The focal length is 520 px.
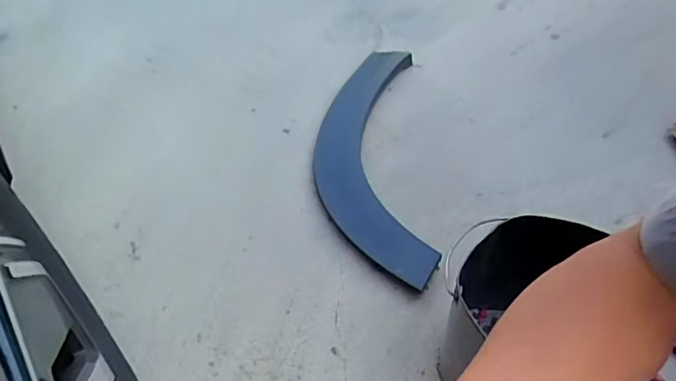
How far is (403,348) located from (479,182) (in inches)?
15.29

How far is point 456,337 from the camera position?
0.752m

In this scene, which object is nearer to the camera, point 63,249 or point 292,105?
point 63,249

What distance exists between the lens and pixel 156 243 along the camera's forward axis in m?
0.944

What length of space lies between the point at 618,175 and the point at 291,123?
0.714m

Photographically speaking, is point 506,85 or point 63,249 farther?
point 506,85

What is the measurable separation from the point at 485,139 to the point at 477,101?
0.135 meters

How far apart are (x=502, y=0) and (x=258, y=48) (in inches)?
28.46

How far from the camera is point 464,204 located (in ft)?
3.239

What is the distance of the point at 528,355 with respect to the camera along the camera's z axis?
0.319 m

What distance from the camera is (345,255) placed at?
2.932 feet

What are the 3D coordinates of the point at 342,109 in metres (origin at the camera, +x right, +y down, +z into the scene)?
(0.011, -0.176, 1.127)

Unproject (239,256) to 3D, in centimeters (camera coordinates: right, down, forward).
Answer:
(-17.5, 11.7, 91.6)

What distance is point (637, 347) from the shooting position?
1.016 feet

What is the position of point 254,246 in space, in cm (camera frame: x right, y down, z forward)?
(-15.0, 10.0, 92.5)

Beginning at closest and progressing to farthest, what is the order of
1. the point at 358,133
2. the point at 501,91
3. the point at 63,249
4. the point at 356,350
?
the point at 356,350
the point at 63,249
the point at 358,133
the point at 501,91

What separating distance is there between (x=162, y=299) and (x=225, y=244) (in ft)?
0.485

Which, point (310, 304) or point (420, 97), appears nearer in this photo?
point (310, 304)

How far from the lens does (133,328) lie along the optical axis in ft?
2.666

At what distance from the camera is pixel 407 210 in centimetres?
95.2

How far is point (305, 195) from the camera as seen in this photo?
990 mm

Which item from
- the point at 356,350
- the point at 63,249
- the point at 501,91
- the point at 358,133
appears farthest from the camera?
the point at 501,91

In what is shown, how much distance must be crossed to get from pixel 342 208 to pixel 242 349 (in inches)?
12.19
